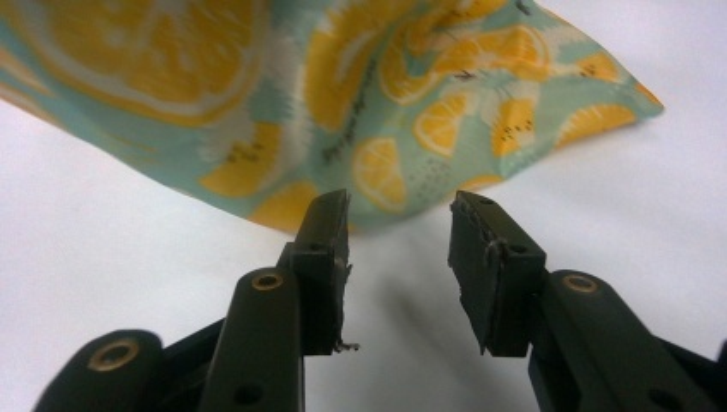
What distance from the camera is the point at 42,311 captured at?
0.443 feet

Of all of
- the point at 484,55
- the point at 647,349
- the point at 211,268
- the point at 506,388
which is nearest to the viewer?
the point at 647,349

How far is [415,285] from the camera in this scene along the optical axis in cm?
13.5

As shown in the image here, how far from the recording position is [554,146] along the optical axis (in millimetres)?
148

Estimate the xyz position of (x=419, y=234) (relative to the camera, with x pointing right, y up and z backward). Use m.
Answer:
(0.022, -0.011, -0.145)

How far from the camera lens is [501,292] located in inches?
2.90

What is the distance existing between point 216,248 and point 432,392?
94 millimetres

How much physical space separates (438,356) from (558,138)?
0.095 m

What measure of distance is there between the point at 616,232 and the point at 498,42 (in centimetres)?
9.3

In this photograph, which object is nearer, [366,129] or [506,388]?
[506,388]

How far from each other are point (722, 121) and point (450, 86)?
12.4 cm

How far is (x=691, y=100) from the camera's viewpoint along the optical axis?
0.171 meters

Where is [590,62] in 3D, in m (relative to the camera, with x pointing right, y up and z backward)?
(0.096, 0.060, -0.155)

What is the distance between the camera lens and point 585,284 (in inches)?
2.74

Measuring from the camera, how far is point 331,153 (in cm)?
13.7

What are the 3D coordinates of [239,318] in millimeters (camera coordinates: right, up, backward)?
(-20, -18, -60)

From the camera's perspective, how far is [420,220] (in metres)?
0.148

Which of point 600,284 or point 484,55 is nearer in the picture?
point 600,284

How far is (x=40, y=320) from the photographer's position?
0.439ft

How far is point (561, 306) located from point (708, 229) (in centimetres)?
12.1

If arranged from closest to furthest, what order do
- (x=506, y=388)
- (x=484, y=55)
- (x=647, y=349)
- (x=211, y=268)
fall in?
(x=647, y=349), (x=506, y=388), (x=211, y=268), (x=484, y=55)

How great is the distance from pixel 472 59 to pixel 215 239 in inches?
5.18

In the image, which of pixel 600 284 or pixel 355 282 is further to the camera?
pixel 355 282
